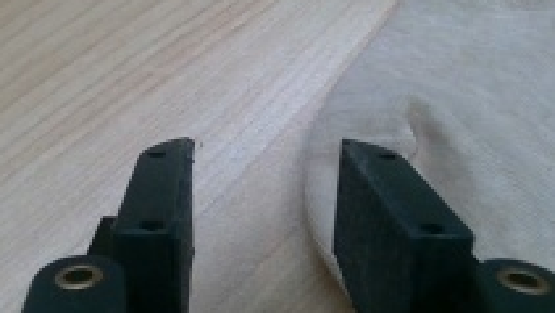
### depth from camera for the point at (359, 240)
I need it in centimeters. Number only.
9.4

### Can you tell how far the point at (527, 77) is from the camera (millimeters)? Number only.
166

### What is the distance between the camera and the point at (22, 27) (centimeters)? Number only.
17.5

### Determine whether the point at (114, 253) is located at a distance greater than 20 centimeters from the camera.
Nope

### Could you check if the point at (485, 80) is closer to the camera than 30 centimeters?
Yep

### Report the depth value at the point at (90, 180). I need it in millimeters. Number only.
150

